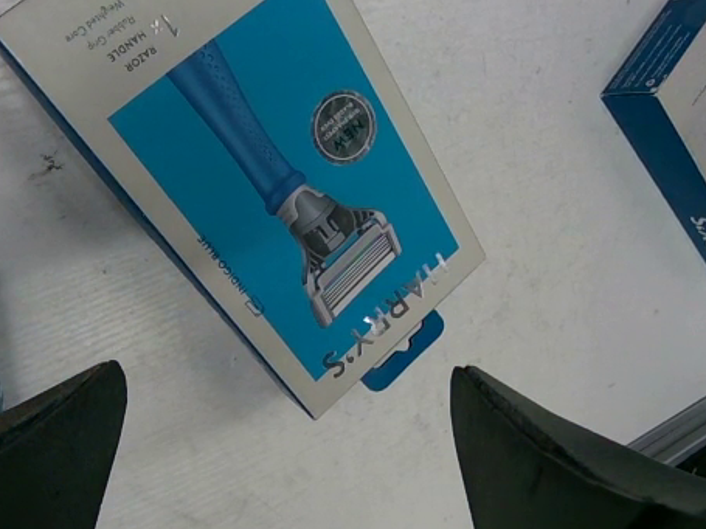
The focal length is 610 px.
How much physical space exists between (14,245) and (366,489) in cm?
21.9

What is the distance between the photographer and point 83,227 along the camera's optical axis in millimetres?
233

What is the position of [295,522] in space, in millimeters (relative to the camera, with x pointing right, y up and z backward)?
(-30, -136, -313)

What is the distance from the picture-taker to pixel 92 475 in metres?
0.120

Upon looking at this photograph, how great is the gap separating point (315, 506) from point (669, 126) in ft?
0.907

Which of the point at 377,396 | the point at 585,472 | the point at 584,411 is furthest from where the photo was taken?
the point at 584,411

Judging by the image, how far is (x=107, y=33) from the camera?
0.194 meters

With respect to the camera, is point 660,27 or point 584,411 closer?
point 660,27

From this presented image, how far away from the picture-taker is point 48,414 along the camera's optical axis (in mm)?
101

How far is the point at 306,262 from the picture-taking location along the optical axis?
246 mm

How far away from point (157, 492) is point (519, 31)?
285 millimetres

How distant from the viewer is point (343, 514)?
32.8cm

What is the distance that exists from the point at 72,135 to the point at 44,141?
0.094 feet

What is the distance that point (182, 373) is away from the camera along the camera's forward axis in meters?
0.265

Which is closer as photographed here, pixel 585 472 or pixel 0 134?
pixel 585 472

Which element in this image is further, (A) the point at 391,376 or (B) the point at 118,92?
(A) the point at 391,376

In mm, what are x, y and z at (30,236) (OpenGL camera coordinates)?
(-123, 11, -224)

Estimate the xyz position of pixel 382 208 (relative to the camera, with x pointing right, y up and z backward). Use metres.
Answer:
(0.012, 0.023, -0.259)

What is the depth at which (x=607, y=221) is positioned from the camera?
37.8 centimetres

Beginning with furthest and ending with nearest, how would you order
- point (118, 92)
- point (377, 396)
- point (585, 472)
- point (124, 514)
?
point (377, 396) > point (124, 514) > point (118, 92) > point (585, 472)

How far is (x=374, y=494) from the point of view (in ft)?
1.099

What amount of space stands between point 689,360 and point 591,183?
18.2 centimetres

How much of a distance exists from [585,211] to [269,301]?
0.708 ft
